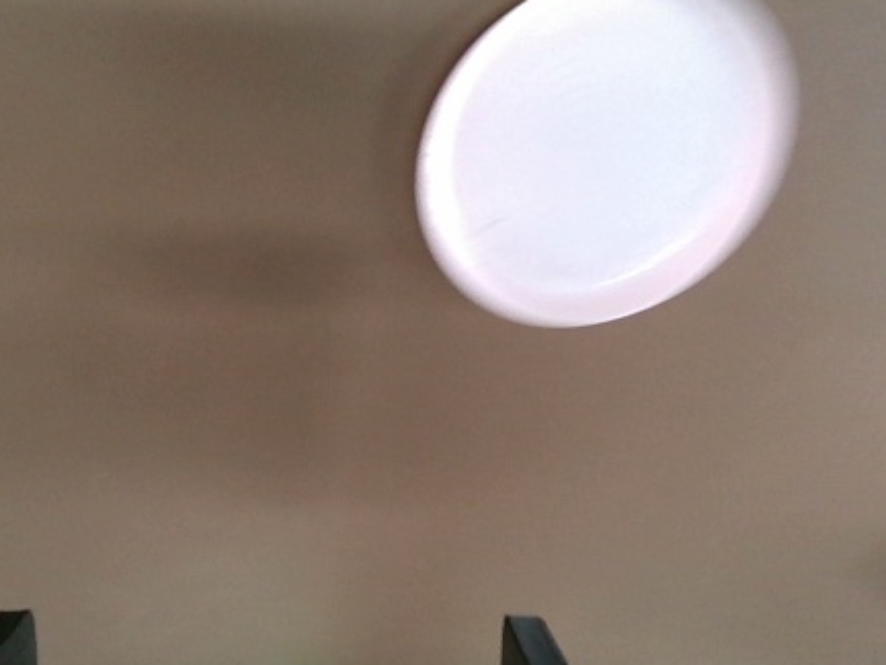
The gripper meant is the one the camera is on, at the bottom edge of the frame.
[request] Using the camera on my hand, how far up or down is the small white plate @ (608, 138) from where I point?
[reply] 0.138 metres up in the tool frame.
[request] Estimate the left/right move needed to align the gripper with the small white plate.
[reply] About 0.158 metres right.
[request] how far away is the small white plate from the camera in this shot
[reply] 0.411 metres.
